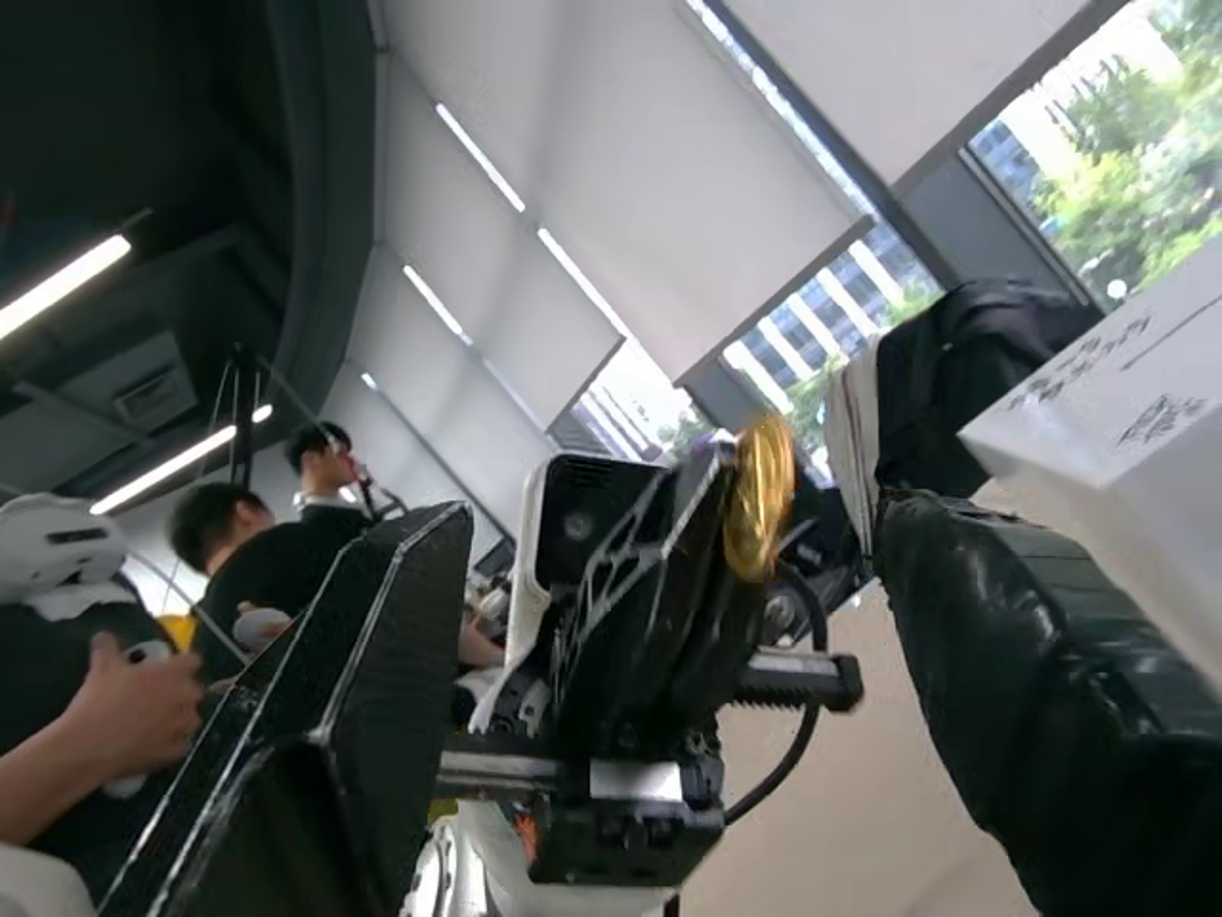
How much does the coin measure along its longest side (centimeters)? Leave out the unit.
2.3
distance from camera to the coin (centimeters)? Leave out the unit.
9.1
